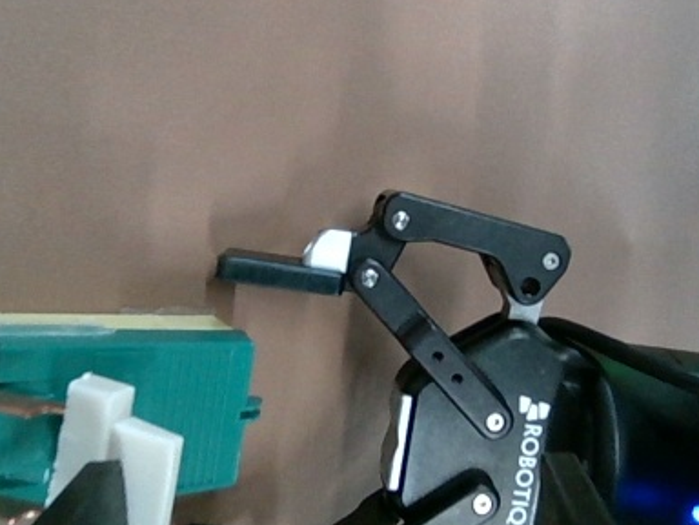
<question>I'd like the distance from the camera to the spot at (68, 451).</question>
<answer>About 15.7 centimeters</answer>
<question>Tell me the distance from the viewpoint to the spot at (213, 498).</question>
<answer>About 24.3 centimeters</answer>
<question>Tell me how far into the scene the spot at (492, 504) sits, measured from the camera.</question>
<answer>About 22.0 centimeters</answer>
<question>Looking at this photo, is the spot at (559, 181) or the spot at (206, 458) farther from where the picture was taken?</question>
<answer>The spot at (559, 181)</answer>
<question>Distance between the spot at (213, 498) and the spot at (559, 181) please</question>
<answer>About 19.3 centimeters</answer>
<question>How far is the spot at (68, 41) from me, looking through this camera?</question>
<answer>About 19.0 centimeters</answer>
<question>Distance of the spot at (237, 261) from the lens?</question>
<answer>About 21.0 centimeters</answer>
